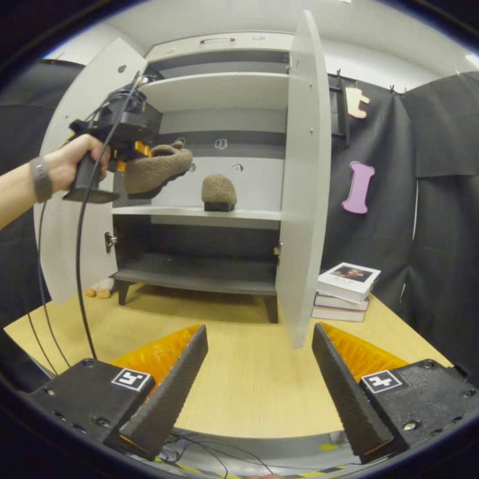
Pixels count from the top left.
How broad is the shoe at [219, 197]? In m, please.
Probably around 0.071 meters.
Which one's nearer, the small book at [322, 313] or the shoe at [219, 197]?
The shoe, by the look of it.
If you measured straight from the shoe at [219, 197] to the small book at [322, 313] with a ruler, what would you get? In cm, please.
It's about 48.2 centimeters.
